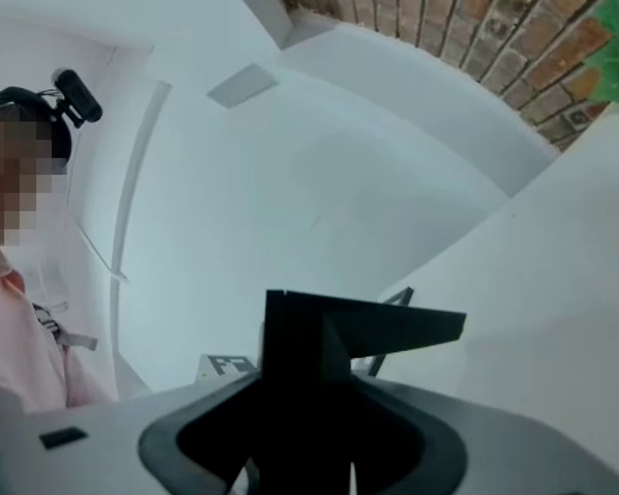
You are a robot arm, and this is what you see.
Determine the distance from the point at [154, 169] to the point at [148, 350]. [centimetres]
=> Approx. 128 cm.
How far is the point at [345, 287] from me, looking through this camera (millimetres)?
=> Approx. 733 mm.
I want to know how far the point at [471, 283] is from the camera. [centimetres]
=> Approx. 25 cm.
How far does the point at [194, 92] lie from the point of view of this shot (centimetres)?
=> Approx. 81 cm.
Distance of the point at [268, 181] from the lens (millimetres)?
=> Approx. 769 mm.
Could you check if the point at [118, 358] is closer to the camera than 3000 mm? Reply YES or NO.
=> YES.
